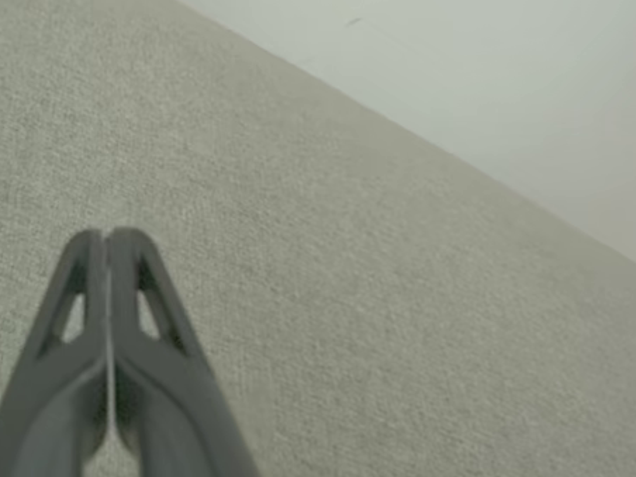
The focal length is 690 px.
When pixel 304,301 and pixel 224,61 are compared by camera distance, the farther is pixel 224,61.
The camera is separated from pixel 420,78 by 0.718 m.
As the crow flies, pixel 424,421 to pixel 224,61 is 0.200 m.
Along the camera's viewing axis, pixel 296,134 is 0.352 m out.
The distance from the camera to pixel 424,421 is 0.268 m.
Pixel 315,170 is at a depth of 0.335 m.
